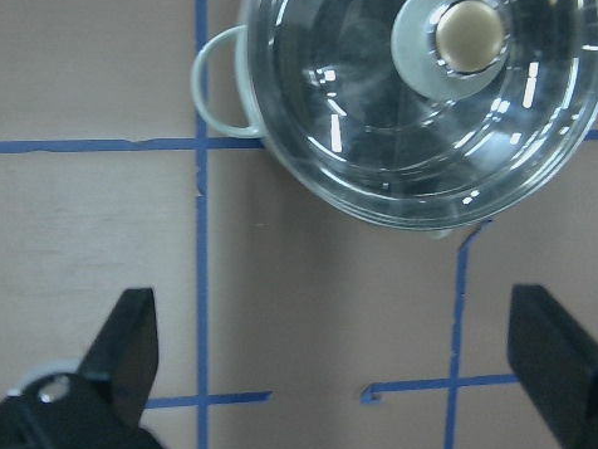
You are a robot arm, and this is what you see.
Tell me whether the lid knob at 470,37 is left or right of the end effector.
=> Hmm, right.
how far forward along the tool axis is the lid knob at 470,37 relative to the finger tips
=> About 16.9 centimeters along the axis.
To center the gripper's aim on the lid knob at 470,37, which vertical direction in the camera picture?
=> Up, in the camera frame.
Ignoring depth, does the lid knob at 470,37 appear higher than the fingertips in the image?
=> Yes.
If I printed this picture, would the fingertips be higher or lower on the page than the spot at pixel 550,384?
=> The fingertips are higher in the picture.
